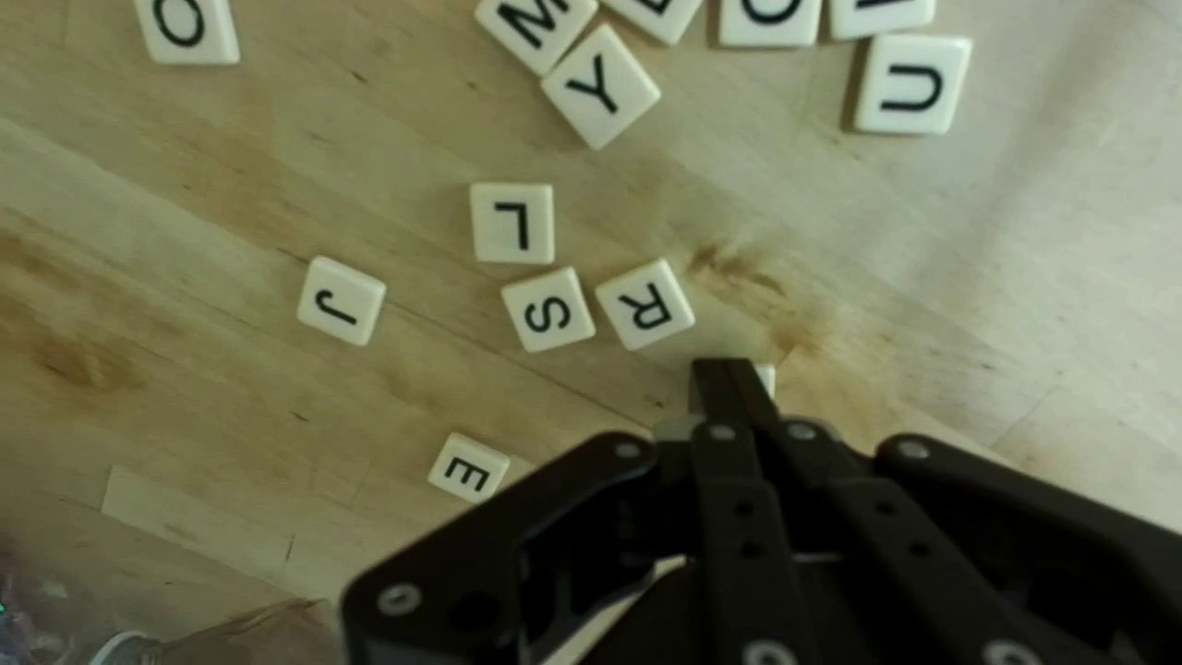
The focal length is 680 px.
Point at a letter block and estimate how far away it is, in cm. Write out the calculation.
Position in the image: (642, 298)
Endpoints: (610, 321), (680, 290)
Apparent span = √((680 - 610)² + (321 - 290)²) = 77 px
Physical span ≈ 1.9 cm
Depth = focal length · physical span / apparent span = 680 · 1.9 / 77 = 16.8 cm
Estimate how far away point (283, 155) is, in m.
0.158
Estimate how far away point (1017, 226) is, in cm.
15.1
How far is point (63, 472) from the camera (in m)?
0.211
